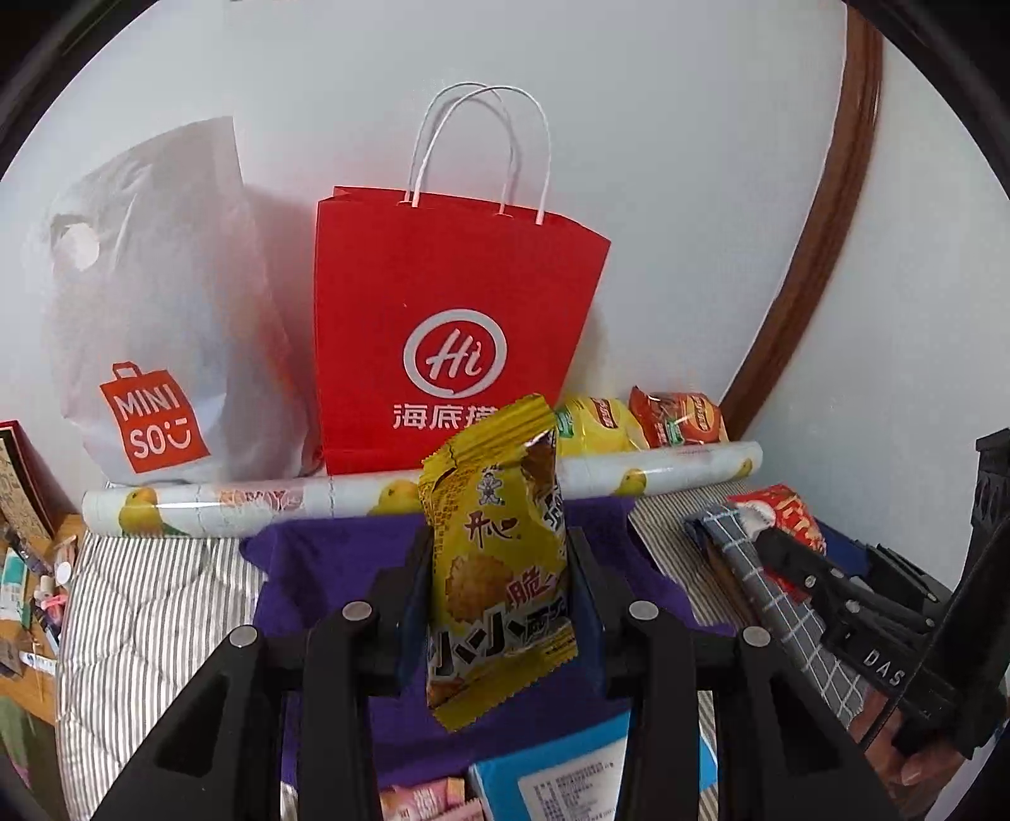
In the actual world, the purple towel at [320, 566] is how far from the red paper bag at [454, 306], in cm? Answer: 23.4 centimeters
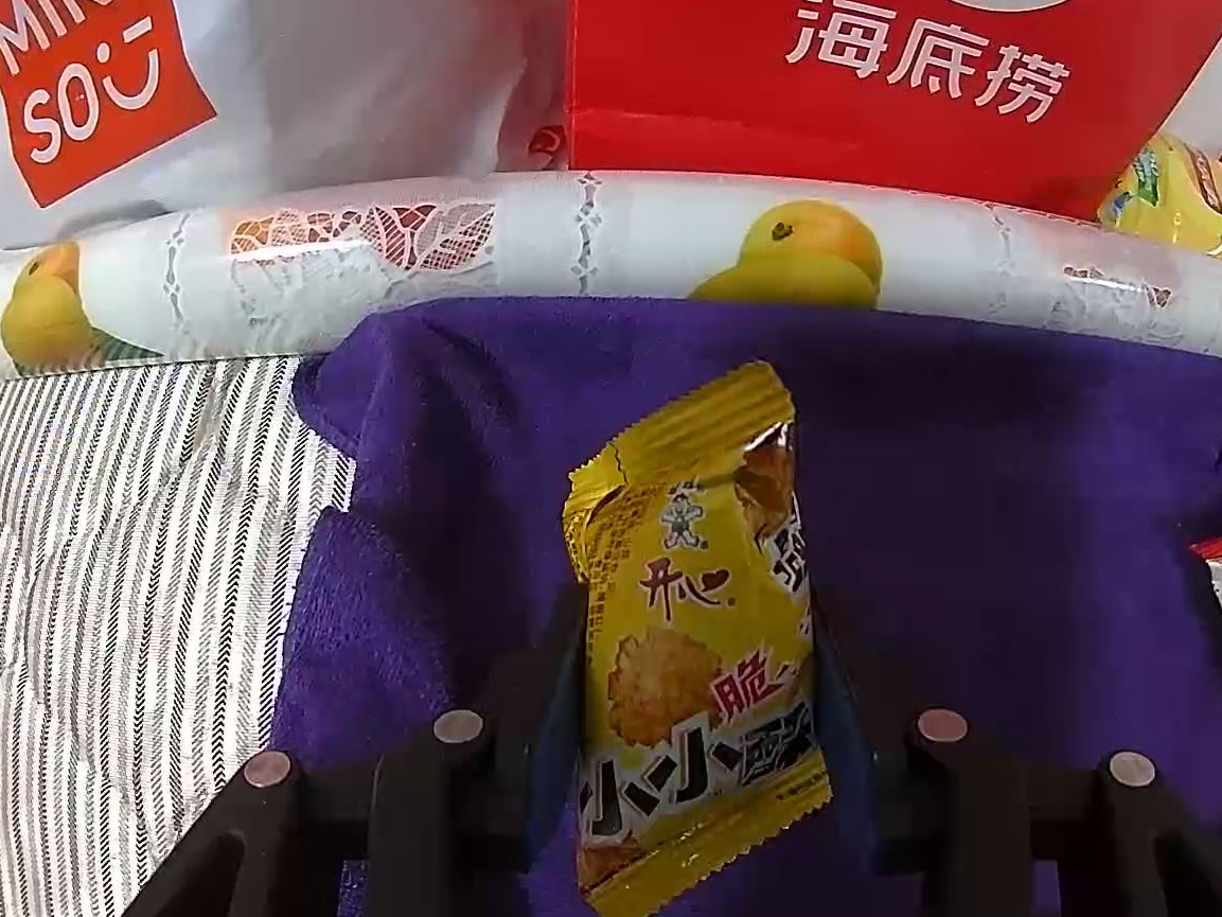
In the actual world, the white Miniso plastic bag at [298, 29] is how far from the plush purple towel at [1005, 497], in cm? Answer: 24.8 centimeters
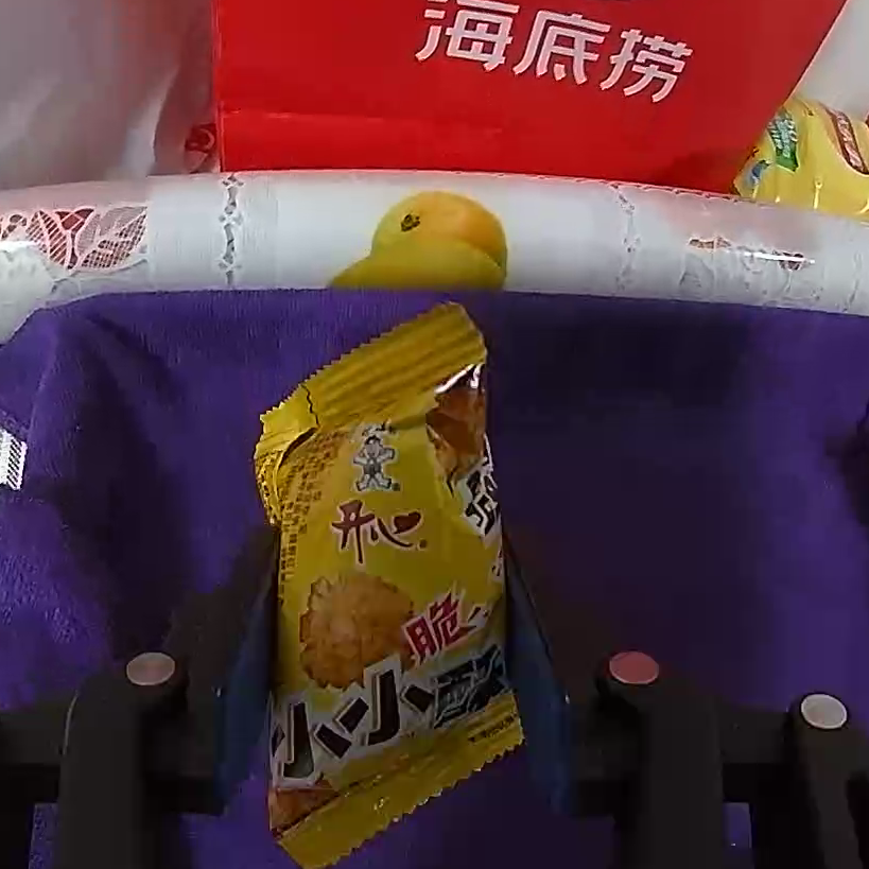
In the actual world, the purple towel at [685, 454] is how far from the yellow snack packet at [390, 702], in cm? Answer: 16.2 centimeters
